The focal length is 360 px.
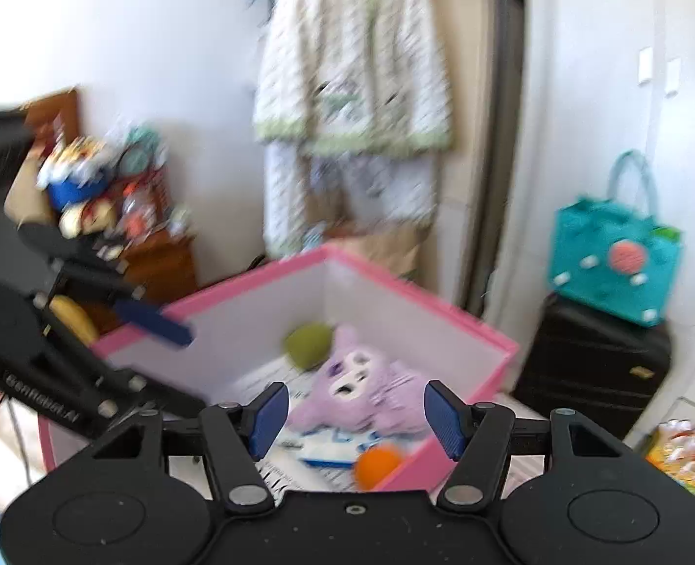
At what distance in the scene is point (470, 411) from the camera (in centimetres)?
9.7

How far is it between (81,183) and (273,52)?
688mm

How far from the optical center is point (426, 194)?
1.201 meters

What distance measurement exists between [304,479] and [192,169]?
136.5 centimetres

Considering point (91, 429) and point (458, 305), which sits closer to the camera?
point (91, 429)

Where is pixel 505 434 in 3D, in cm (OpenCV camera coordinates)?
(3.8, 3.6, 7.6)

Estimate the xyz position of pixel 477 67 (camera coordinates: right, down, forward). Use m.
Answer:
(0.390, -0.664, 0.926)

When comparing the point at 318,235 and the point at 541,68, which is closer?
the point at 541,68

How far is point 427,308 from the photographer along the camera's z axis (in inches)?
11.13

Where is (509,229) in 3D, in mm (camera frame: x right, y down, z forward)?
(460, -158, 964)

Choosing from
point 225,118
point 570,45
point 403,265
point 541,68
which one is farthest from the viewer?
point 225,118

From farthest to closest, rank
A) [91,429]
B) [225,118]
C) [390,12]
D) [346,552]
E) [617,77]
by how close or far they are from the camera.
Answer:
[225,118], [390,12], [617,77], [91,429], [346,552]

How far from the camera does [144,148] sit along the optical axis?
41.82 inches

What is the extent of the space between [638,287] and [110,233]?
142.9 centimetres

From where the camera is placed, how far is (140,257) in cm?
97.1

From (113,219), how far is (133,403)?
1132 millimetres

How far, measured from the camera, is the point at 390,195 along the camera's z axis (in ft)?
4.062

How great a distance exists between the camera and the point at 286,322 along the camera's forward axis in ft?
1.179

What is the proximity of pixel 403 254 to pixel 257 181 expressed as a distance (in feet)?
2.428

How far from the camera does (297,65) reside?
0.762 metres

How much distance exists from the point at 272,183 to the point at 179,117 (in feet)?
1.983

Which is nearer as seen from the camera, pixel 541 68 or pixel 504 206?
pixel 541 68

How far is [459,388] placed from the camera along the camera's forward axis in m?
0.279
